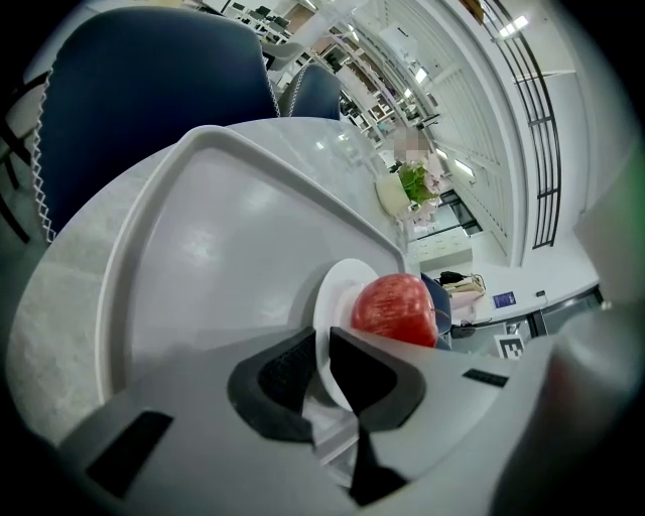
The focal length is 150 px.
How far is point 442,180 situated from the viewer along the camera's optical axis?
354 mm

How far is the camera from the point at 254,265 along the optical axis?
0.108 meters

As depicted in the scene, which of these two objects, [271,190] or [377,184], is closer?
[271,190]

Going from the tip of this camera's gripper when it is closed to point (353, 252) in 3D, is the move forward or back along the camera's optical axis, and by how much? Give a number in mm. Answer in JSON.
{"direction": "forward", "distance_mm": 101}

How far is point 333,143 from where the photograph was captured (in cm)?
31.9

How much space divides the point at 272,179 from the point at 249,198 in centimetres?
3.6

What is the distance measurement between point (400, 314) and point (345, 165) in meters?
0.334

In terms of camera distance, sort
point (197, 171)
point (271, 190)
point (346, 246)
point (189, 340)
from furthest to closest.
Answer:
point (346, 246) → point (271, 190) → point (197, 171) → point (189, 340)

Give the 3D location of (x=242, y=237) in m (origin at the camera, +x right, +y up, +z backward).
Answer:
(-0.059, 0.013, -0.105)

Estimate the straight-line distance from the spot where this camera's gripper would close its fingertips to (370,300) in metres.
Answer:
0.041

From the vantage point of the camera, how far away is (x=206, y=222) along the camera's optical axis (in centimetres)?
8.8

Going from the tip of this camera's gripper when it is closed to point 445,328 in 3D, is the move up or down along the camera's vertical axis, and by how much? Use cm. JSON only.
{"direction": "down", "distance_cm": 32.0}

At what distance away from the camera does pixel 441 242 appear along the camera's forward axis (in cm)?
341.3

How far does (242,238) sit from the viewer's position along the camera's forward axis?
4.14 inches

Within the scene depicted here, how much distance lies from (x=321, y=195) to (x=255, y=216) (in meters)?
0.085

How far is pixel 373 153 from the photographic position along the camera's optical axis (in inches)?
24.74

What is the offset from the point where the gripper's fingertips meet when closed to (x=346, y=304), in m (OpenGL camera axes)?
(0.015, 0.007, -0.028)

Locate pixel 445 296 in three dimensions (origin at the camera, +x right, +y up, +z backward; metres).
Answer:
(0.742, -0.249, -0.744)

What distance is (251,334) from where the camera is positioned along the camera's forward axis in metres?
0.092

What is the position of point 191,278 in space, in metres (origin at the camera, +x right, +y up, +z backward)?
(-0.078, -0.014, -0.075)

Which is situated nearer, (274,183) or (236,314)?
(236,314)

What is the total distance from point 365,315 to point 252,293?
93 mm

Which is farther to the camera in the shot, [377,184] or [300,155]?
[377,184]

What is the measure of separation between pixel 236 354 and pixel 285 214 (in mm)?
121

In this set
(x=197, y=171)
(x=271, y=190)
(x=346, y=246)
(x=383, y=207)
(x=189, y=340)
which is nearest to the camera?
(x=189, y=340)

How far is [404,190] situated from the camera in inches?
15.05

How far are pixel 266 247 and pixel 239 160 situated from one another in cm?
8.5
